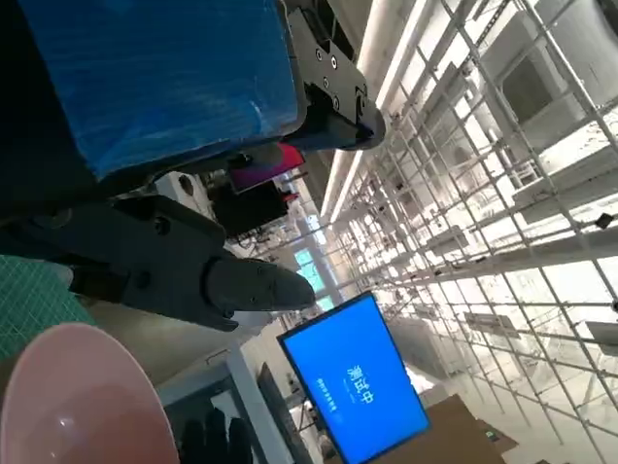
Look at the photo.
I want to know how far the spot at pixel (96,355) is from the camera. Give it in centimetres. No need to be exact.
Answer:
31 cm
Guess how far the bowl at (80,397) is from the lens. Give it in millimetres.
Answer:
318 mm
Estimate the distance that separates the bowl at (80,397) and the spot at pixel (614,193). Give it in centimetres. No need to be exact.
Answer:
294 cm
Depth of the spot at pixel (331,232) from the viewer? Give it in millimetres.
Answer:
5484 mm
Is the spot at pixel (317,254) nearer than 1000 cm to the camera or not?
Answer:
yep
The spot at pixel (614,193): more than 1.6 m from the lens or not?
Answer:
yep
